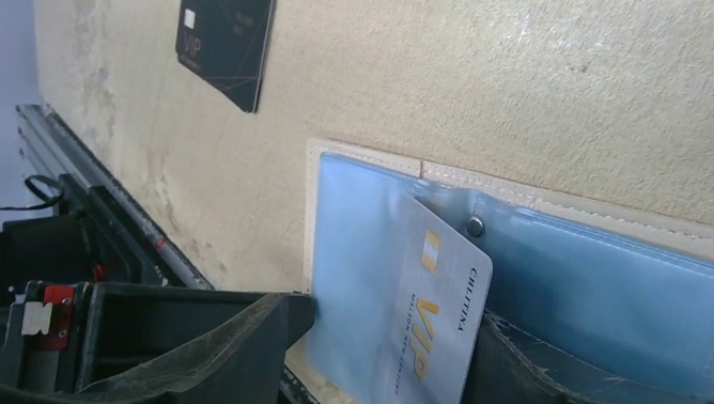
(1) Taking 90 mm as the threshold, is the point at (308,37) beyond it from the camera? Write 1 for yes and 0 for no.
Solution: 1
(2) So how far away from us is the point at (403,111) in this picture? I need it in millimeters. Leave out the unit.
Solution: 161
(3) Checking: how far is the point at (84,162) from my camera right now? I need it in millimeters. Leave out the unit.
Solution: 450
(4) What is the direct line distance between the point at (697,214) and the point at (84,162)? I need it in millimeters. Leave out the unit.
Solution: 485
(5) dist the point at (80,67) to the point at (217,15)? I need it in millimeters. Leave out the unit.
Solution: 255
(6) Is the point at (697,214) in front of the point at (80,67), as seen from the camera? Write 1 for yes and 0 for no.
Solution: 1
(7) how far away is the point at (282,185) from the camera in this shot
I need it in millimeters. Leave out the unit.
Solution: 218
